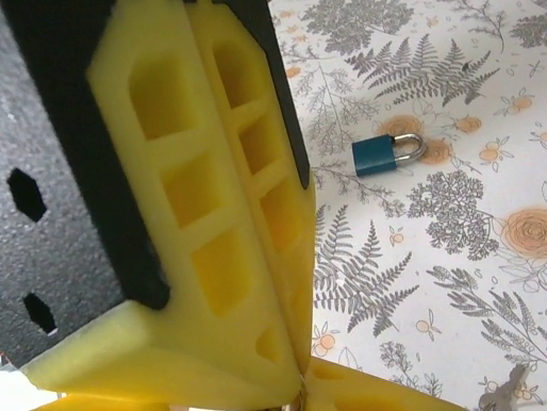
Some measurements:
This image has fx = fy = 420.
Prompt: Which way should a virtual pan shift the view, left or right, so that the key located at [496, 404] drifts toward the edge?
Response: Left.

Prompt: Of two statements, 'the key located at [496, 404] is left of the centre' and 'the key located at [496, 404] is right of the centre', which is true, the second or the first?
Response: The second.

